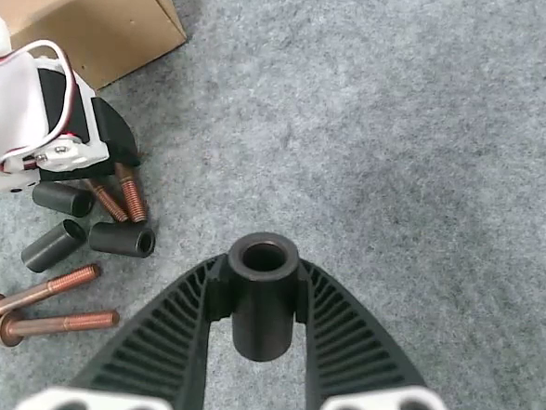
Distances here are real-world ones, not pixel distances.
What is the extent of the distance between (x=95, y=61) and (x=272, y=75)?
117 mm

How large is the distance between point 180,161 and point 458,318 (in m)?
0.183

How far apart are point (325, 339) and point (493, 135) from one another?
0.178 meters

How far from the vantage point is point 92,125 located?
0.684 feet

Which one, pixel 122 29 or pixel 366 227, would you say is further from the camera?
pixel 122 29

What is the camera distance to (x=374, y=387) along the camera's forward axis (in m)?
0.081

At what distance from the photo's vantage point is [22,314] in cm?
26.4

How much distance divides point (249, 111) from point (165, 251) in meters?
0.101

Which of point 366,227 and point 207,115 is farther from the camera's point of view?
point 207,115

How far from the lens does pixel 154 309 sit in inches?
4.00

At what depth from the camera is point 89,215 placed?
275mm

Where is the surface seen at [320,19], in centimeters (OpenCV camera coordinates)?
(3.1, -12.0, 26.9)

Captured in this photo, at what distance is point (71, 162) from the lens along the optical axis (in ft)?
0.652

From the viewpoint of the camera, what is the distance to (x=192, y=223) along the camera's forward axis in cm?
25.4

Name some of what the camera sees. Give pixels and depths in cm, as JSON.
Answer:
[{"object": "box", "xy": [84, 14], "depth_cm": 24.6}, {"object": "black sleeve", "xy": [263, 325], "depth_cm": 12.3}]

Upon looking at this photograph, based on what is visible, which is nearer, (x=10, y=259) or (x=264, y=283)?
(x=264, y=283)

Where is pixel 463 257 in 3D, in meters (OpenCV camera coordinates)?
(0.096, 0.027, 0.208)

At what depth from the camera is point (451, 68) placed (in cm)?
23.7
